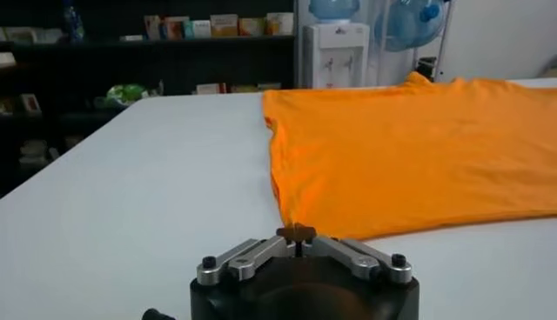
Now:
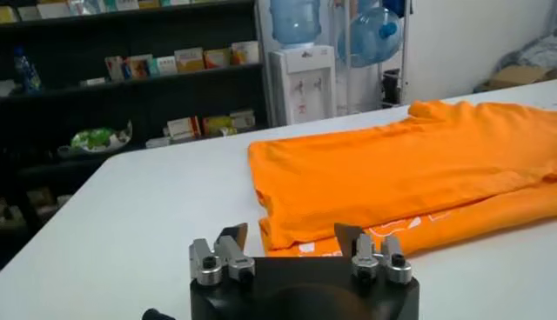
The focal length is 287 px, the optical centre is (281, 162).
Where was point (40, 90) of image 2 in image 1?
[83, 41]
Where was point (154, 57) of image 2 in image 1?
[191, 20]
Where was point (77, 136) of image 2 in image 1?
[113, 88]
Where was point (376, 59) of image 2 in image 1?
[413, 43]
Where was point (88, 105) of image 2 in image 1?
[125, 61]
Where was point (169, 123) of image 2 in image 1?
[198, 86]
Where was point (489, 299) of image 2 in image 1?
[452, 232]
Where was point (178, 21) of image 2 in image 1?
out of view
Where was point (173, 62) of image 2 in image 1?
[208, 26]
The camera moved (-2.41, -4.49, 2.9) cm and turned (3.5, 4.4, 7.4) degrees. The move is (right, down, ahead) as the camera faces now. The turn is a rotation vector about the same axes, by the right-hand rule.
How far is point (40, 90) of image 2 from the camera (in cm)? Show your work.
Same point in image 1: (83, 41)
Lens distortion: small
Corrected for the turn = (83, 41) rotated by (-3.5, -4.4, -7.4) degrees = (40, 83)
Parallax in y = 83 - 90 = -7 px, too small to triangulate
Estimated depth: about 143.8 cm
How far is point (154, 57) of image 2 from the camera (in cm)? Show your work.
Same point in image 1: (191, 20)
Lens distortion: small
Corrected for the turn = (191, 20) rotated by (-3.5, -4.4, -7.4) degrees = (152, 51)
Parallax in y = 51 - 57 = -6 px, too small to triangulate
Estimated depth: about 164.9 cm
